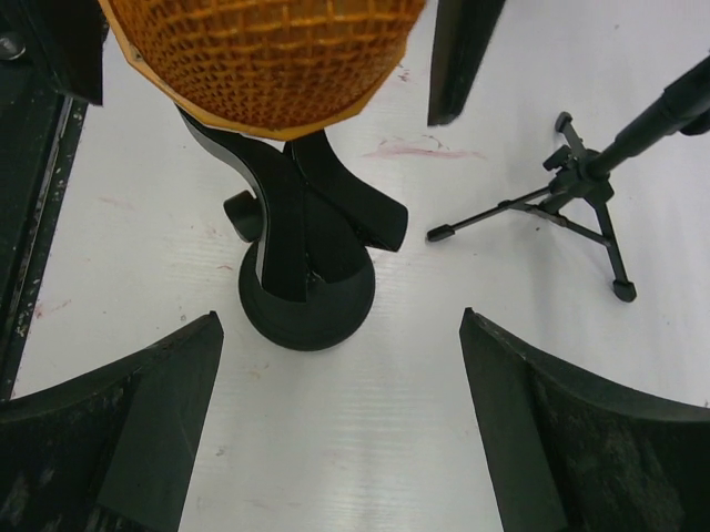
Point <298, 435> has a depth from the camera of 0.330 metres.
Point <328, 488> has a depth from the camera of 0.322 metres.
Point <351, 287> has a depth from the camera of 0.352 metres.
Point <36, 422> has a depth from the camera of 0.066 metres.
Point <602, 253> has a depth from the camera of 0.383 metres.
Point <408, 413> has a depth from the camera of 0.339 metres.
